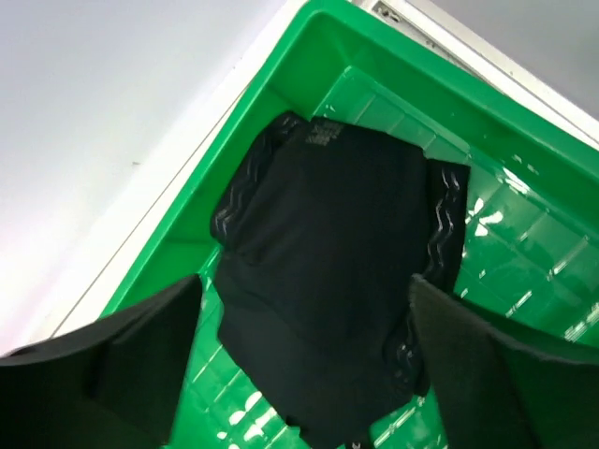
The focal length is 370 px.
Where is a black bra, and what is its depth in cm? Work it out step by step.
Location: (328, 271)
Edges: (277, 412), (374, 131)
Apparent size = √((374 − 277)² + (412 − 131)²) = 297 px
True size ≈ 20.3 cm
Distance = focal length × true size ÷ apparent size = 370 × 20.3 ÷ 297 = 25.3 cm
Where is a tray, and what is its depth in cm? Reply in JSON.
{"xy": [309, 56], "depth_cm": 23.7}
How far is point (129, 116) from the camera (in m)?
0.300
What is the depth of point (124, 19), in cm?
24.2
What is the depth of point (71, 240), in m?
0.358
